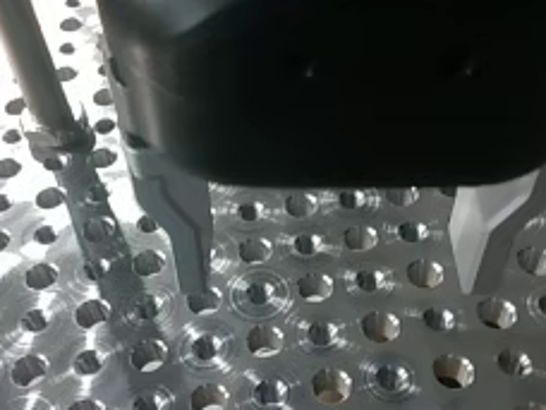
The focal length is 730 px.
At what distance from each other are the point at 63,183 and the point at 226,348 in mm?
77

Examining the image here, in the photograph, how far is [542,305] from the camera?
0.584 feet

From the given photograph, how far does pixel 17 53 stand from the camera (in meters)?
0.20

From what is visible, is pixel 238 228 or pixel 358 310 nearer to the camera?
pixel 358 310

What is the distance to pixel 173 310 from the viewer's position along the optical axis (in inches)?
7.18

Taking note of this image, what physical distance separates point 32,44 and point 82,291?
0.07 m

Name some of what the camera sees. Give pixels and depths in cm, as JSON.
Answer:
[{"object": "post", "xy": [20, 65], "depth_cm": 20.5}]

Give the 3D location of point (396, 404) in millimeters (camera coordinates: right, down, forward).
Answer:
(28, 45, 161)

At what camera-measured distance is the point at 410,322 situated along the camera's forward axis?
175 mm

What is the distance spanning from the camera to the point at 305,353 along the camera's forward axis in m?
0.17

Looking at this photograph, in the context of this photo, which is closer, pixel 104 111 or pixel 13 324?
pixel 13 324

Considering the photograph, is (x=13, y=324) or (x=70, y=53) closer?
(x=13, y=324)

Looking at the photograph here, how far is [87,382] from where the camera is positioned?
0.560 ft

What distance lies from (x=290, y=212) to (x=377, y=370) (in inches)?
2.11

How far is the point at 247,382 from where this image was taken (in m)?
0.17

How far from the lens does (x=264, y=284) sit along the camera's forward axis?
0.18 metres

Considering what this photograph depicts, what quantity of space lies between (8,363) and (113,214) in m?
0.05

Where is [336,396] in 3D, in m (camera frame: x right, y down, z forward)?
(0.015, 0.045, 0.167)
